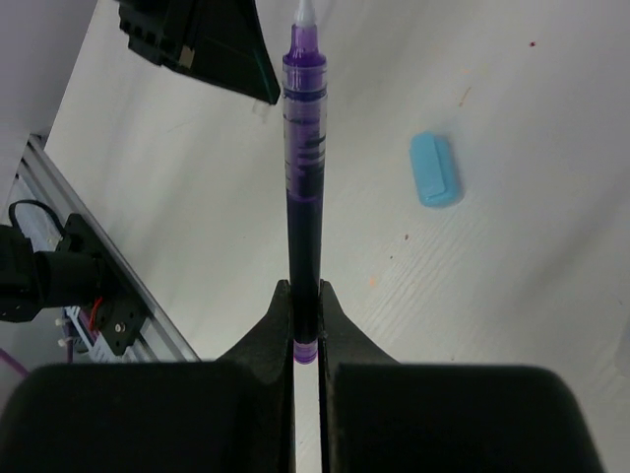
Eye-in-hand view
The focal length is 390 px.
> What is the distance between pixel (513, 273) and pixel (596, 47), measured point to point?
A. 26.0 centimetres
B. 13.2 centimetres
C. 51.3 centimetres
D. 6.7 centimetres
B. 13.2 centimetres
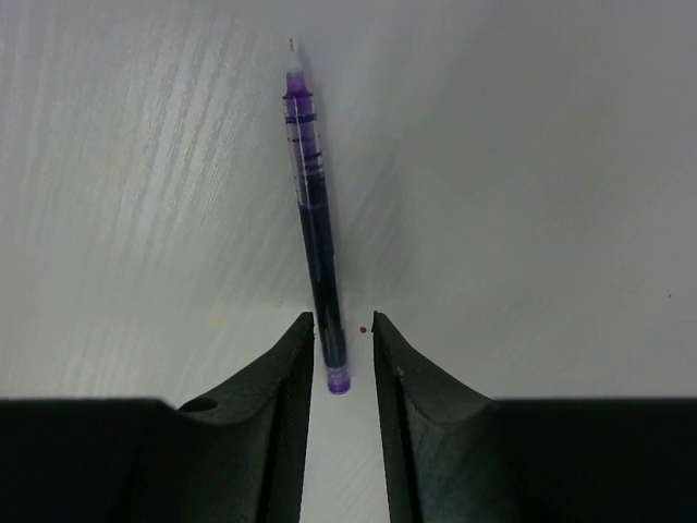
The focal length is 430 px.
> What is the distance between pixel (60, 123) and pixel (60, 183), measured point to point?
1.9 centimetres
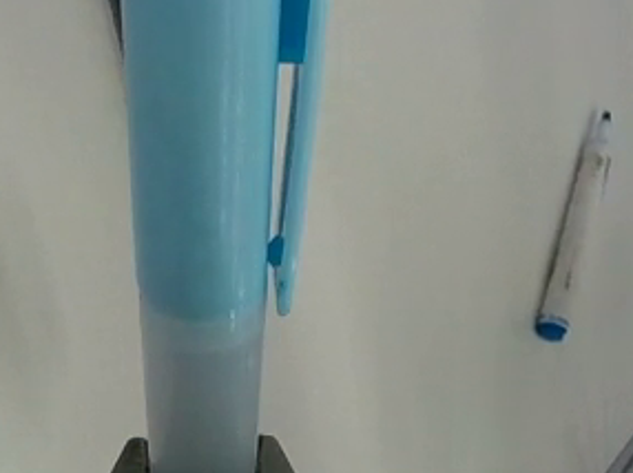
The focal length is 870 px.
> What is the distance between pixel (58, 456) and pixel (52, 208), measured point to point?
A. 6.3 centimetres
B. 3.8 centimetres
A. 6.3 centimetres
